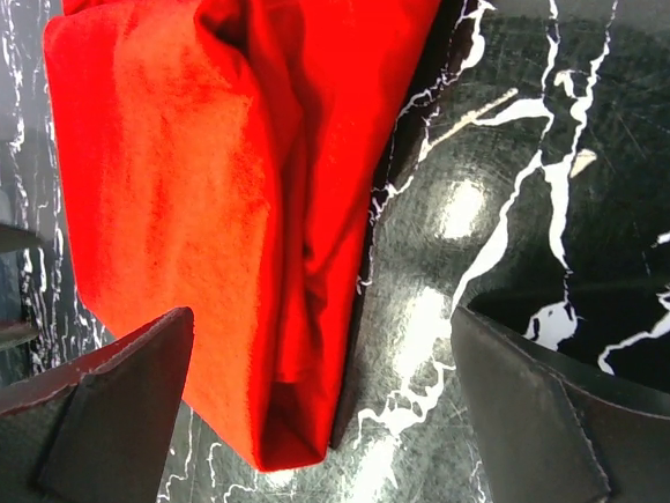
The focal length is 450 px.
Along the camera's viewing axis, the red shirt at (208, 206) is 18 centimeters out.
The camera is separated from the spot at pixel (377, 266) by 17 centimeters.
The spot at pixel (546, 56) appears at a camera distance of 12 centimeters.
Between the spot at pixel (209, 408) and the red shirt at (208, 206), the distance is 10 centimeters.
Judging by eye, the spot at pixel (564, 294) is 13 centimeters from the camera.
